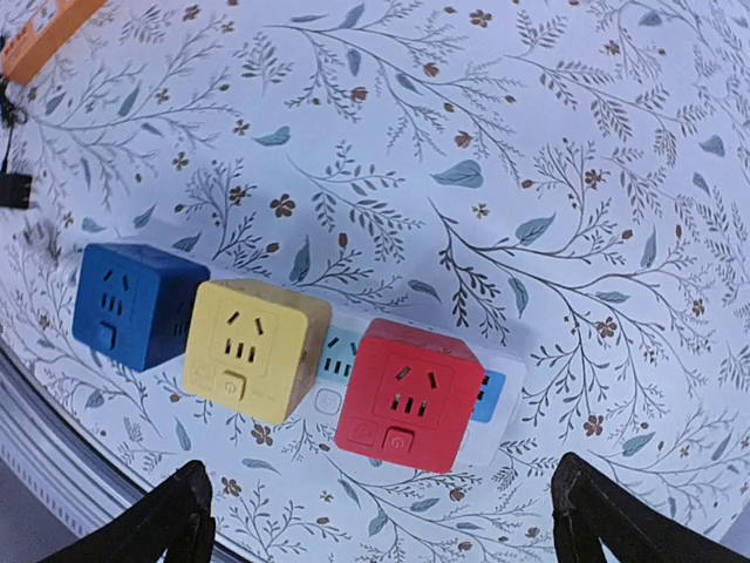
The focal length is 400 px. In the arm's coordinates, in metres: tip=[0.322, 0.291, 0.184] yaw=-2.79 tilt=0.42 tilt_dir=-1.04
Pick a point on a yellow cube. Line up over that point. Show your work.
Yellow cube: pixel (256, 337)
Going straight down, the gripper lands at: (394, 392)
Gap right in the picture ≈ -0.063 m
Gap up in the picture ≈ 0.026 m
Picture right, in the arm's axes = (cos(yaw), sin(yaw)) = (cos(-2.79), sin(-2.79)) = (-0.939, -0.344)
Picture up, in the arm's axes = (-sin(yaw), cos(yaw)) = (0.344, -0.939)
Move = gap right × picture right + gap up × picture up = -0.063 × (-0.939, -0.344) + 0.026 × (0.344, -0.939) = (0.068, -0.003) m
New position = tip + move = (0.322, 0.291) + (0.068, -0.003) = (0.390, 0.288) m
Length of the move = √(0.068² + (-0.003)²) = 0.068 m
Lined up already (within 0.02 m)? 0.068 ≥ 0.02, so no
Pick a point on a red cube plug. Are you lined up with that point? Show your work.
Red cube plug: pixel (415, 386)
Going straight down, the gripper lands at: (394, 392)
Gap right in the picture ≈ 0.010 m
Gap up in the picture ≈ 0.003 m
Picture right, in the arm's axes = (cos(yaw), sin(yaw)) = (cos(-2.79), sin(-2.79)) = (-0.939, -0.344)
Picture up, in the arm's axes = (-sin(yaw), cos(yaw)) = (0.344, -0.939)
Move = gap right × picture right + gap up × picture up = 0.010 × (-0.939, -0.344) + 0.003 × (0.344, -0.939) = (-0.008, -0.006) m
New position = tip + move = (0.322, 0.291) + (-0.008, -0.006) = (0.314, 0.285) m
Length of the move = √((-0.008)² + (-0.006)²) = 0.010 m
Lined up (within 0.02 m)? 0.010 < 0.02, so yes
